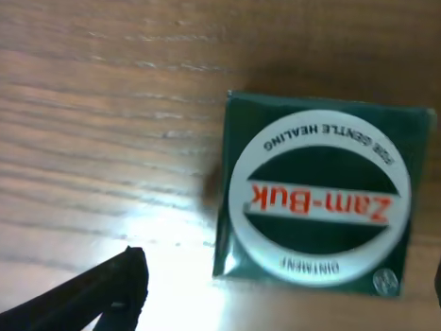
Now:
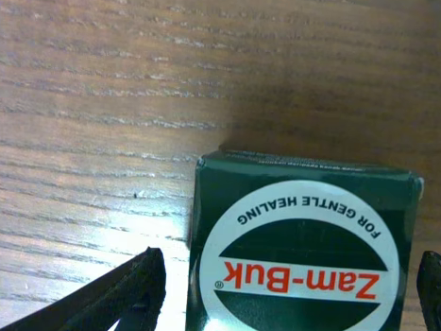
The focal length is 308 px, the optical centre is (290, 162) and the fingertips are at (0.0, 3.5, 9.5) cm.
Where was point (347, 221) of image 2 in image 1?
[364, 148]
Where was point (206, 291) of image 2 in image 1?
[235, 213]
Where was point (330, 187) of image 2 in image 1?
[347, 116]
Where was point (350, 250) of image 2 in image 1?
[366, 175]
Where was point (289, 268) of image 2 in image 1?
[310, 191]
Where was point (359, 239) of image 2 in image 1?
[374, 166]
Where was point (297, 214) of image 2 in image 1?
[318, 141]
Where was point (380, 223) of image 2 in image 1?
[393, 151]
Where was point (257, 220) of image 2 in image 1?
[281, 147]
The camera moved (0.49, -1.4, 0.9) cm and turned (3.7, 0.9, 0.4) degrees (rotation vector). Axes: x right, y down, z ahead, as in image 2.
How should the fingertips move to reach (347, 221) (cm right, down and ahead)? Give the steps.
Match in image 1: (364, 148)
Lens distortion: small
Without the rotation = (364, 148) rotated by (-3.7, -0.9, -0.4) degrees = (359, 167)
Disparity in y = 167 - 221 = -54 px
Pixels from centre = 167 - 162 = 5 px
Depth = (focal length * move down - pixels from centre * move ahead) / disparity = (308 * (-1.4) - 5 * 0.9) / (-54) = (-431.2 - 4.5) / (-54) = -435.7 / (-54) = 8.1 cm
Right of the camera = (x - centre x) * depth / focal length = (347 - 290) * 8.1 / 308 = 1.5 cm
Down from the camera = (y - centre y) * depth / focal length = (221 - 162) * 8.1 / 308 = 1.6 cm
Offset = (right, down, depth) - fingertips = (1.5, 1.6, 8.1) - (0.0, 3.5, 9.5) = (1.5, -1.9, -1.4) cm
Would the fingertips close on that exact spot? no
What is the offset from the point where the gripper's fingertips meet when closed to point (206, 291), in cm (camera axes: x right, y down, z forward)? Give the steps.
Match in image 1: (235, 213)
Lens distortion: small
Without the rotation = (235, 213) rotated by (-3.7, -0.9, -0.4) degrees = (230, 234)
Disparity in y = 234 - 291 = -57 px
Pixels from centre = 234 - 162 = 72 px
Depth = (focal length * move down - pixels from centre * move ahead) / disparity = (308 * (-1.4) - 72 * 0.9) / (-57) = (-431.2 - 64.8) / (-57) = -496 / (-57) = 8.7 cm
Right of the camera = (x - centre x) * depth / focal length = (206 - 290) * 8.7 / 308 = -2.4 cm
Down from the camera = (y - centre y) * depth / focal length = (291 - 162) * 8.7 / 308 = 3.6 cm
Offset = (right, down, depth) - fingertips = (-2.4, 3.6, 8.7) - (0.0, 3.5, 9.5) = (-2.4, 0.1, -0.8) cm
Would the fingertips close on that exact spot? maybe
